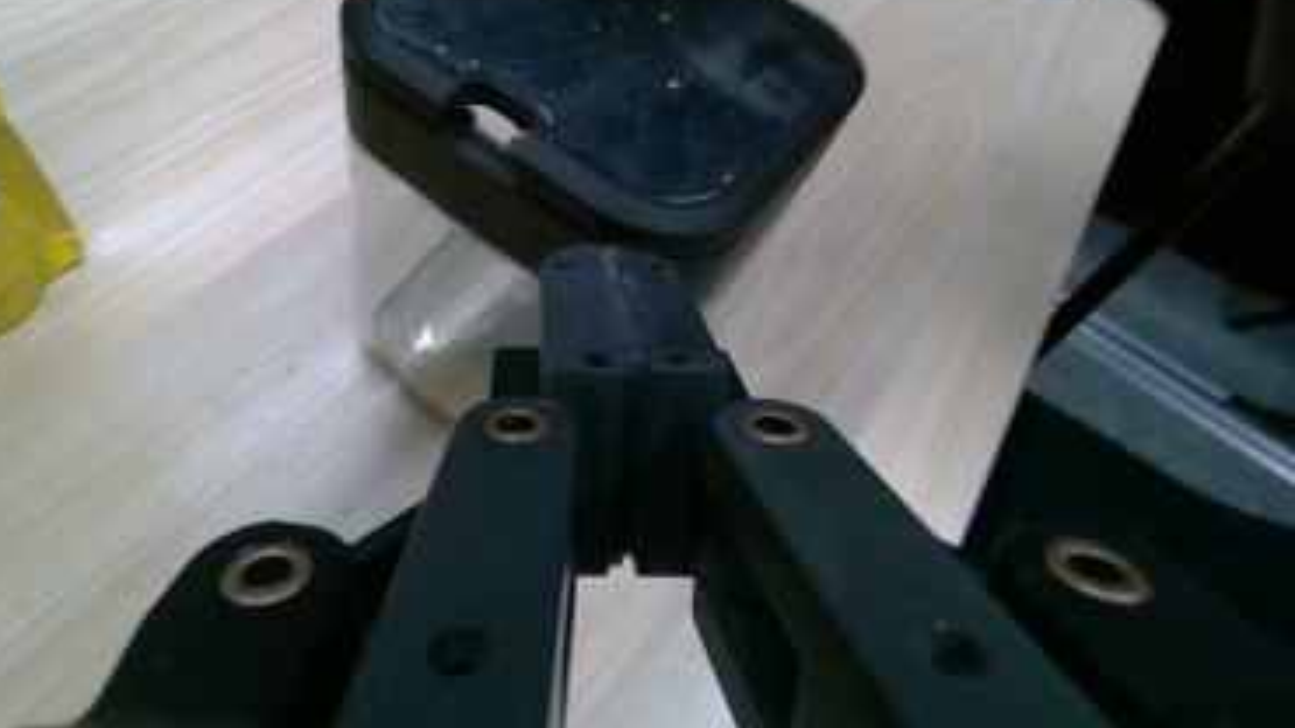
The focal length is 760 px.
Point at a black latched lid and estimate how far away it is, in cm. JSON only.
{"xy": [582, 22], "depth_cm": 12.5}
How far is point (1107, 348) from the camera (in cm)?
113.5
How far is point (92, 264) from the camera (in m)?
0.185
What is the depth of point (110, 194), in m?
0.198
